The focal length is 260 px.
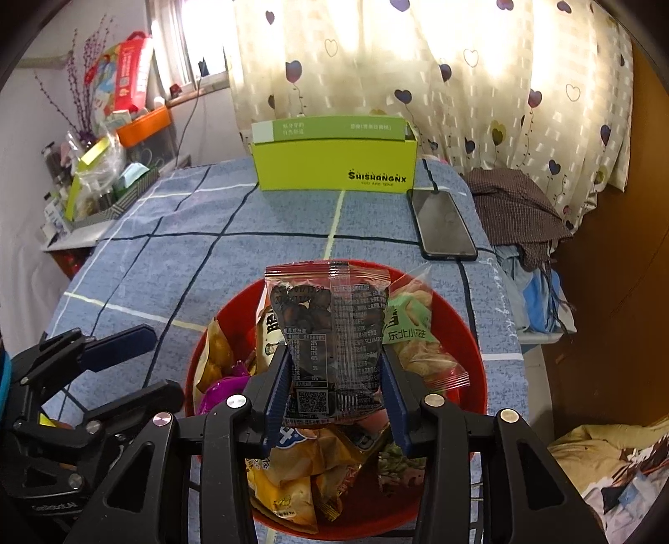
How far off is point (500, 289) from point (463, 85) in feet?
1.871

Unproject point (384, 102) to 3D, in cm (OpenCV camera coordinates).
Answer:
(13.1, -47.4, 54.0)

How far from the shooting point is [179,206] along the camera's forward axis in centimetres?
43.9

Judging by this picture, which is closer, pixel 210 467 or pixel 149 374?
pixel 210 467

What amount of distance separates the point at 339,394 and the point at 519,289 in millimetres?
564

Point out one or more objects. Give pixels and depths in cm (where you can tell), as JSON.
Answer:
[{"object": "cluttered side table", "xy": [95, 184]}, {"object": "red bowl", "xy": [474, 351], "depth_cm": 16.0}, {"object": "black phone", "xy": [442, 226], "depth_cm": 32.3}, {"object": "yellow-green open box", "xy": [334, 168], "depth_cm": 38.3}, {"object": "brown checked cloth", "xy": [514, 209], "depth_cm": 44.6}]

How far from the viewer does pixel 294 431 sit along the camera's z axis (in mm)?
131

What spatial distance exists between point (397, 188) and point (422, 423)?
38.9 centimetres

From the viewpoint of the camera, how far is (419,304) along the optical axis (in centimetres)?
17.4

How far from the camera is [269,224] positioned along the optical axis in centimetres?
36.2

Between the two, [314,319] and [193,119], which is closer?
[314,319]

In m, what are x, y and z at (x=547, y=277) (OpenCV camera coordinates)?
(0.520, -0.018, 0.468)

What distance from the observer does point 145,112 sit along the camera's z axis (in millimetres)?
512

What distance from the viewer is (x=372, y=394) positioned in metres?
0.115

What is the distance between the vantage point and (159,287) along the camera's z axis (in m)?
0.296

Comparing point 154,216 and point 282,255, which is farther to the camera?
point 154,216

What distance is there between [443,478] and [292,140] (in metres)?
0.424

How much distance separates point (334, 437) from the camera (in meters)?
0.134
